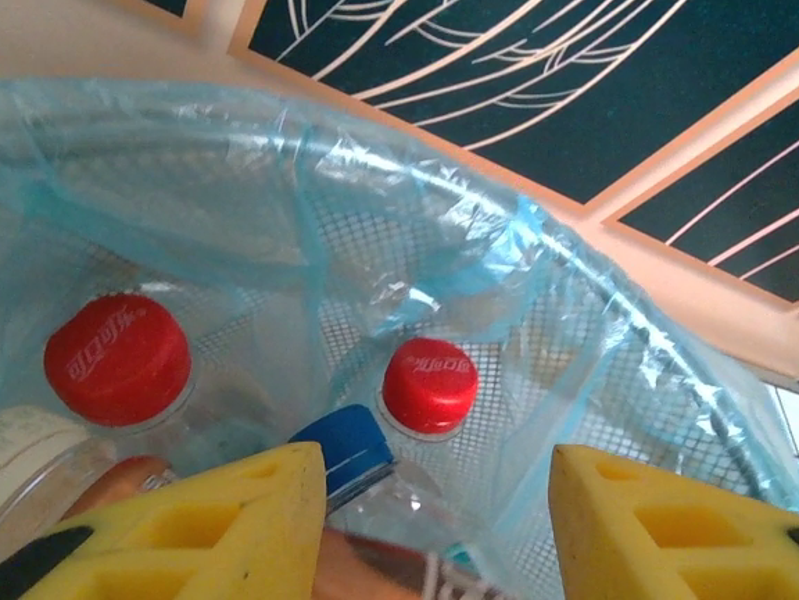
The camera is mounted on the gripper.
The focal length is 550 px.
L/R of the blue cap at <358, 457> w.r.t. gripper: left
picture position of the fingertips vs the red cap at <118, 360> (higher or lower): lower
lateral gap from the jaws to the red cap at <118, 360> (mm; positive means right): -73
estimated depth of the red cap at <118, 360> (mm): 126
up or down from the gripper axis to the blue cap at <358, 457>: down
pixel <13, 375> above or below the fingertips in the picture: above
